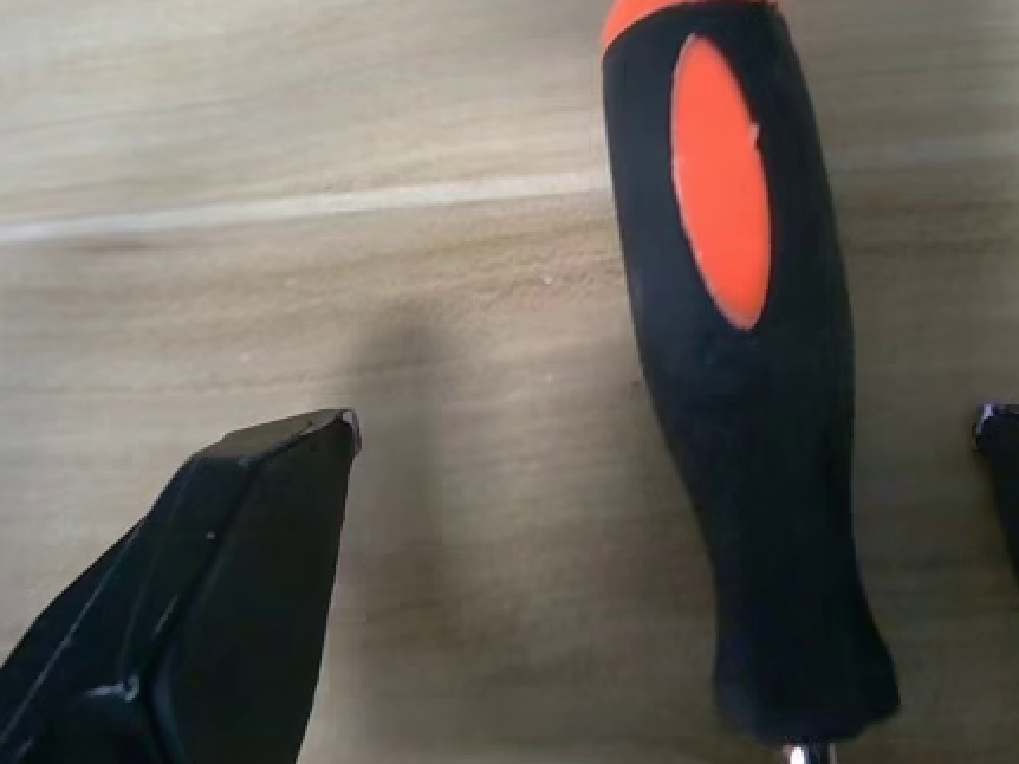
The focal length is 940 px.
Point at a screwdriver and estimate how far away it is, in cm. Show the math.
Position in the image: (717, 162)
Edges: (669, 452), (851, 422)
Size in the image = √((851 - 669)² + (452 - 422)²) = 184 px
Real size ≈ 2.0 cm
Depth = focal length × real size / size in the image = 940 × 2.0 / 184 = 10.2 cm
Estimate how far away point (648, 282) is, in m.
0.10
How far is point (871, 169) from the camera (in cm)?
12.3
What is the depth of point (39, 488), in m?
0.13
